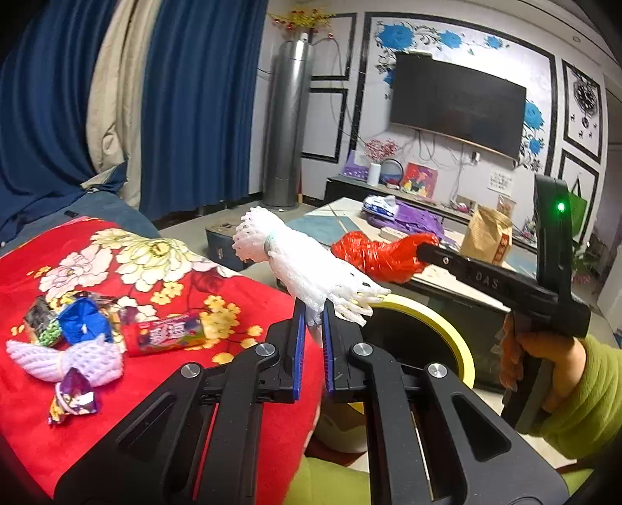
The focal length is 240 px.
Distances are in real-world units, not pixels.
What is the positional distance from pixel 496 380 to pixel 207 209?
242.1 cm

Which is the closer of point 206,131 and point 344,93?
point 206,131

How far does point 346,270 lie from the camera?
0.136m

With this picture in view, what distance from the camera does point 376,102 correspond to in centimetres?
190.9

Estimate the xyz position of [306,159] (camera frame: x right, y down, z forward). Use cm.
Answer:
(-5.0, -95.8, 247.4)

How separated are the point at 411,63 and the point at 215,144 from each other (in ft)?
6.264

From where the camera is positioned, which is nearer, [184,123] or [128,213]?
[128,213]

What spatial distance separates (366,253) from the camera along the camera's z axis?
0.270 m

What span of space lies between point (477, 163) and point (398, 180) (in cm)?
77.0

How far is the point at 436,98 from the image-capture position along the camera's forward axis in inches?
61.43

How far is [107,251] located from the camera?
313mm

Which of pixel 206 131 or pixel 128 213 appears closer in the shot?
pixel 128 213

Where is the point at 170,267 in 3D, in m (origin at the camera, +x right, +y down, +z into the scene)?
(-0.211, 0.029, 0.314)

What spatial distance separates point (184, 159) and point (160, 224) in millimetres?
576

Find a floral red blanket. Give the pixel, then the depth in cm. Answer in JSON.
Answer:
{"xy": [117, 272], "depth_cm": 28.2}

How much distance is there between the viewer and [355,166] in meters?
2.168

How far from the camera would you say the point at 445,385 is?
0.185 ft

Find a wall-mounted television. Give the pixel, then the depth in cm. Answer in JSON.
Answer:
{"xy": [457, 107], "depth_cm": 149.7}

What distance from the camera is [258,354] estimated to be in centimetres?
7.4
